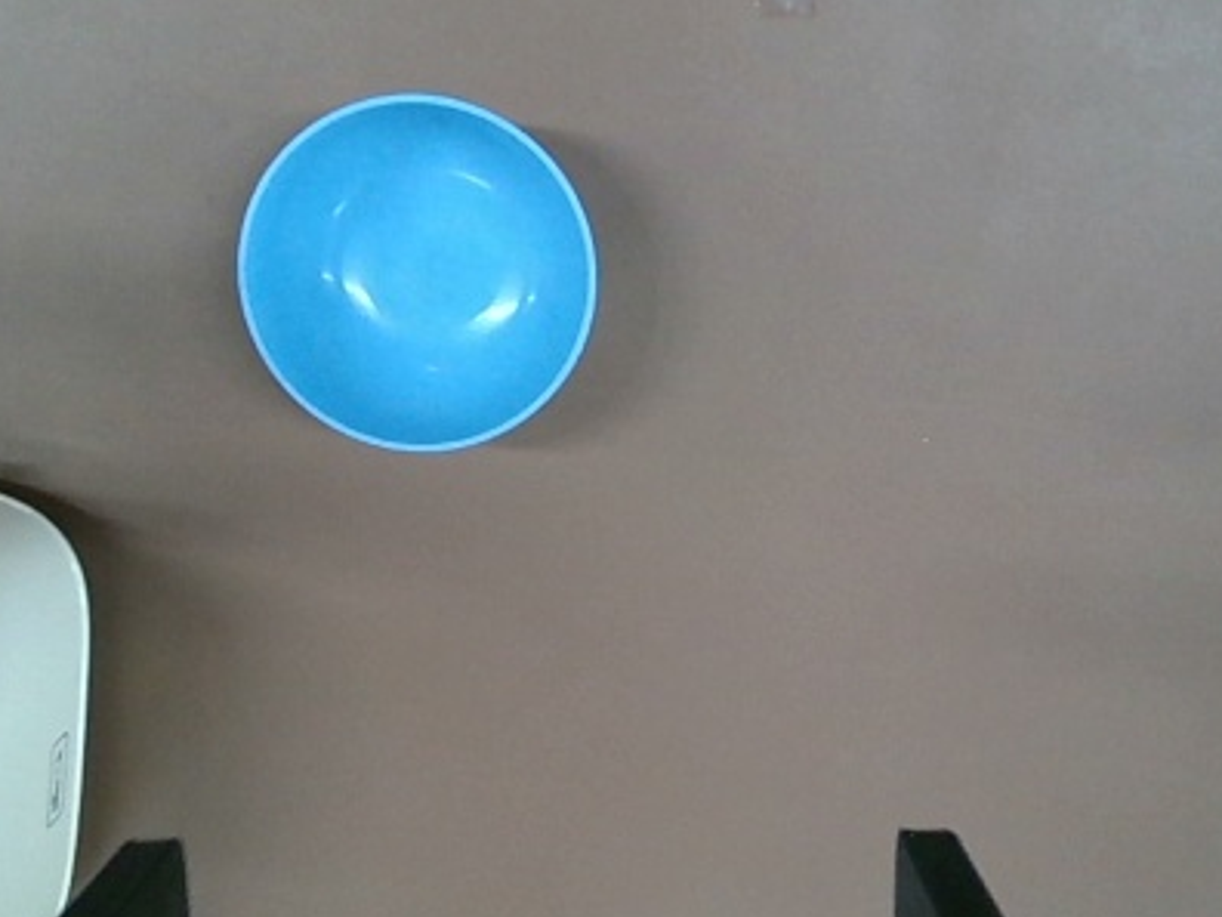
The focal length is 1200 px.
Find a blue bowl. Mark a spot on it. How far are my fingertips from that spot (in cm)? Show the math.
Where the fingertips would meet: at (548, 857), depth ≈ 16.4 cm
Blue bowl: at (418, 270), depth ≈ 49.6 cm
Ahead = object depth - fingertip depth = 49.6 - 16.4 = 33.2 cm
Right of the fingertips ≈ -7.5 cm
Down from the fingertips ≈ -11.8 cm
Distance = √(ahead² + right² + down²) = √(33.2² + (-7.5)² + (-11.8)²) = 36.0 cm
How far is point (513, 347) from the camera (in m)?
0.49
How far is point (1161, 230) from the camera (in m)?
0.50
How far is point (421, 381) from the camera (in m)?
0.49
